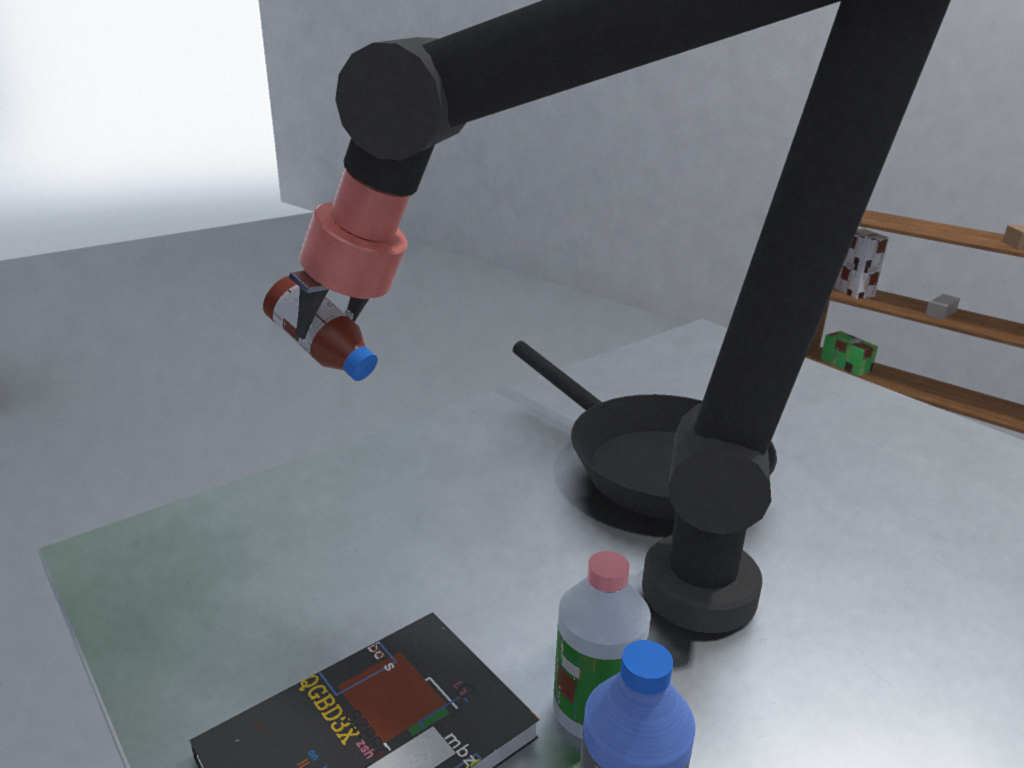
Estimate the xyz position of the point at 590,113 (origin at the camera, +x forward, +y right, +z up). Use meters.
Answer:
(3.559, 0.360, 1.240)

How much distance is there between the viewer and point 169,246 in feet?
14.704

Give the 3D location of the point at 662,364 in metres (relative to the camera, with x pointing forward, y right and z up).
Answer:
(1.219, 0.236, 0.031)

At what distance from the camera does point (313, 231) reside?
652mm

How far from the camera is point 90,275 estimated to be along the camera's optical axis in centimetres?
400.9

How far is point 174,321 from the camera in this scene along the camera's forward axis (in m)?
3.482

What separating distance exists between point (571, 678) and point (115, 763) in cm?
132.8

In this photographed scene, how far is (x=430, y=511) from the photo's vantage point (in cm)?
86.3

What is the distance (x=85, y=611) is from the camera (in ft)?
2.345

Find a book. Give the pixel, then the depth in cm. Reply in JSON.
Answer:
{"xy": [381, 712], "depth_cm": 59.6}

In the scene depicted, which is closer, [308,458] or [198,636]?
[198,636]

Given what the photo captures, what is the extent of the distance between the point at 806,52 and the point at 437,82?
2.754 metres

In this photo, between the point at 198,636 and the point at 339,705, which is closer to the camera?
the point at 339,705

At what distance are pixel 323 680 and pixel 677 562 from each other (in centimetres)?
32.7

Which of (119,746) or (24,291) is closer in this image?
(119,746)

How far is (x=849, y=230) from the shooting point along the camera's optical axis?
1.818ft

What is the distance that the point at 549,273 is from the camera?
4040mm

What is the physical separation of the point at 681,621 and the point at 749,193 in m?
2.795
